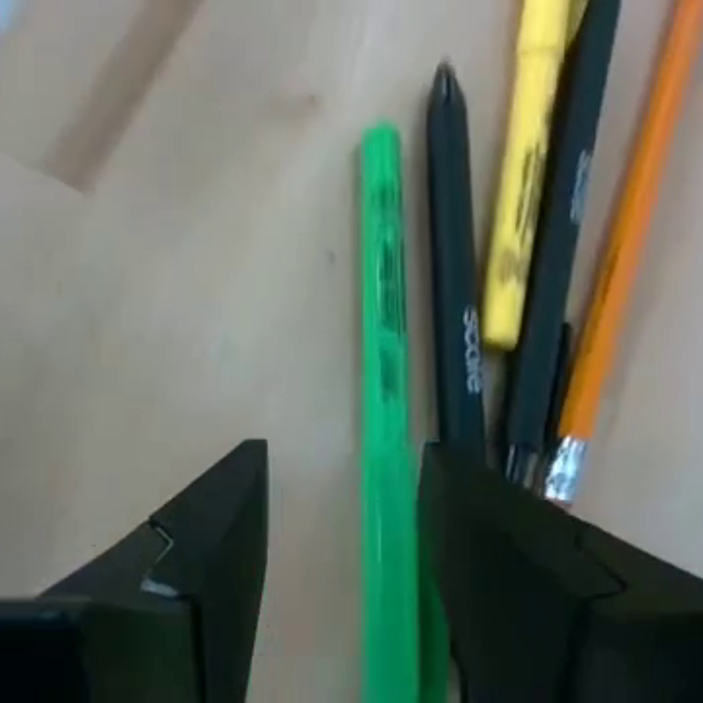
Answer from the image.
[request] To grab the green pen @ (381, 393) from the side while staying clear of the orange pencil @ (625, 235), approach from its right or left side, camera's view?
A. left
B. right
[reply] A
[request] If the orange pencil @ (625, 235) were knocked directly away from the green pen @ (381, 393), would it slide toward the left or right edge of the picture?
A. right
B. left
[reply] A
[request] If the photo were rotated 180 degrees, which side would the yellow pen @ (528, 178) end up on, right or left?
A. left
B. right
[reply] A
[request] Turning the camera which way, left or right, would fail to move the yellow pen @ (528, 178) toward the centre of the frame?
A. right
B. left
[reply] B
